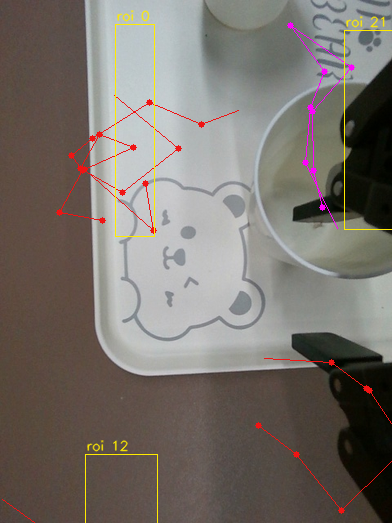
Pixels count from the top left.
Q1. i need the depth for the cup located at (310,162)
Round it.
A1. Somewhere near 0.19 meters.

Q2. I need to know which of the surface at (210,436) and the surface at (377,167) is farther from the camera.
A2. The surface at (210,436).

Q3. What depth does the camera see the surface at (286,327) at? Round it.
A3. 0.20 meters from the camera.

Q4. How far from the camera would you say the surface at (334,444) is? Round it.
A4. Roughly 0.20 meters.

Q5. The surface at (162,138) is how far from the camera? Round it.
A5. It's 0.21 meters away.

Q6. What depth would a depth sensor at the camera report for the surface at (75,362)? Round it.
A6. Looks like 0.20 meters.

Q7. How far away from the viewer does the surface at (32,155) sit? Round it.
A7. I'd estimate 0.21 meters.

